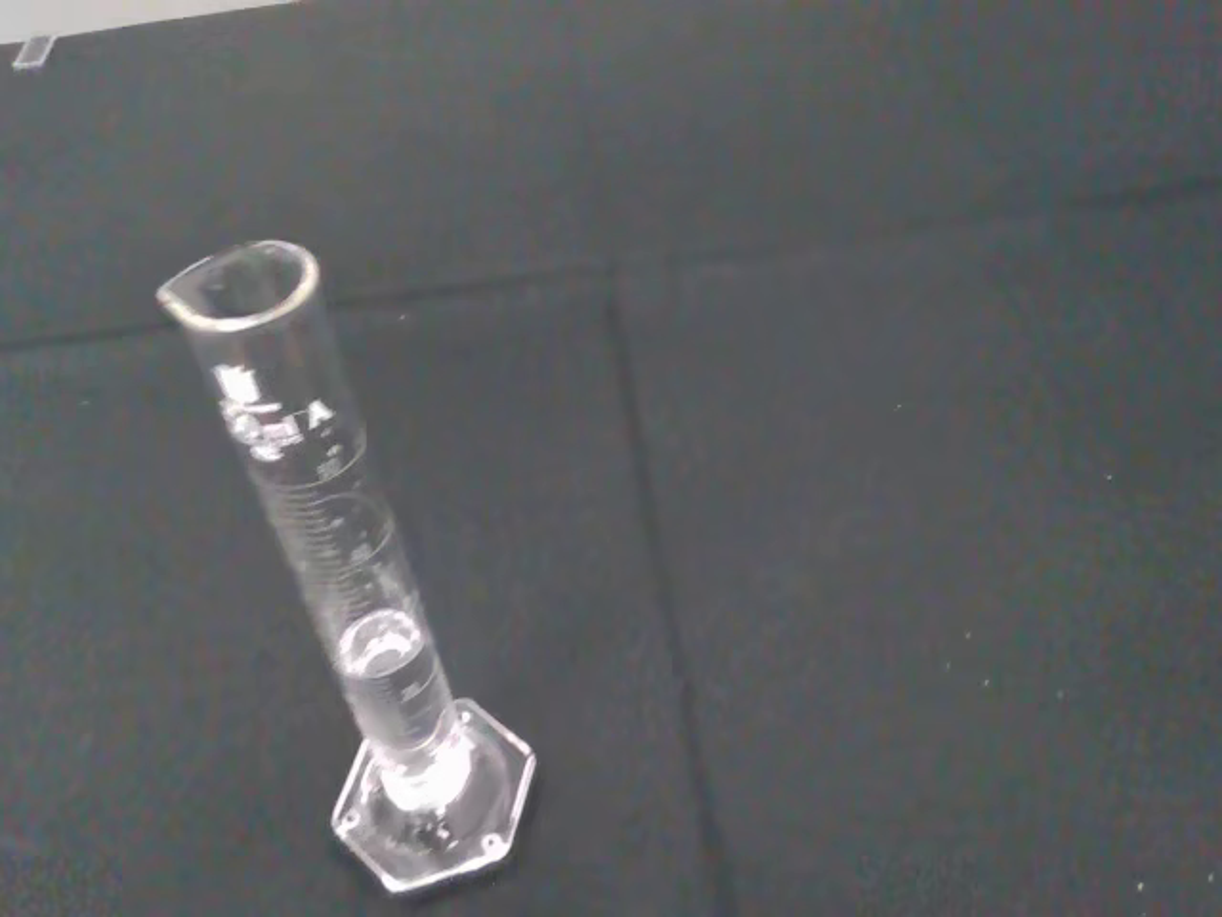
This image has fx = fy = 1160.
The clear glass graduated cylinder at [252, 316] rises 7.8 inches from the table.
